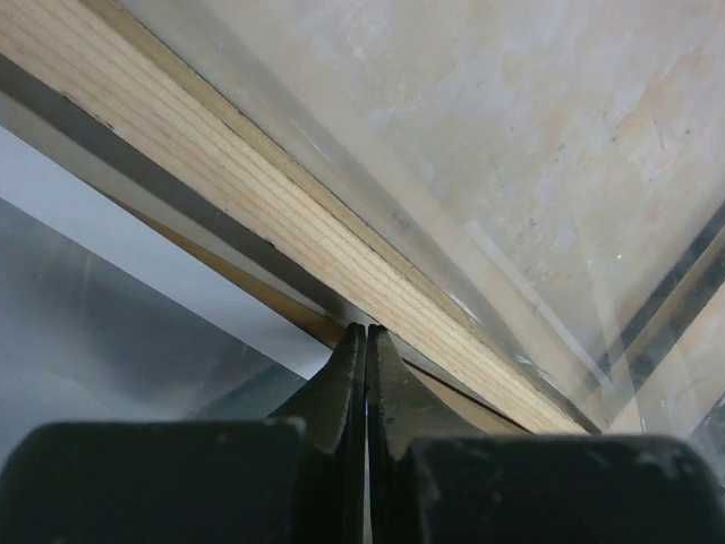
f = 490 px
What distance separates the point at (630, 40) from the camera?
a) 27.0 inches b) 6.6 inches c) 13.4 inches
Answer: b)
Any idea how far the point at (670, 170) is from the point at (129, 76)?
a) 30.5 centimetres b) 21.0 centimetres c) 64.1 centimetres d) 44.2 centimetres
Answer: b)
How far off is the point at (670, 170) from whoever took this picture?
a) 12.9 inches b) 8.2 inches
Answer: b)
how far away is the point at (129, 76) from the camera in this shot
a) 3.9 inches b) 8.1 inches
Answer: a)
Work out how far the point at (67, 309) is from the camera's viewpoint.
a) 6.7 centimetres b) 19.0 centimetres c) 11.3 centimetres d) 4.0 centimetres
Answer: c)
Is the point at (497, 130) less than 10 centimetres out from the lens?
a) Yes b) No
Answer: b)
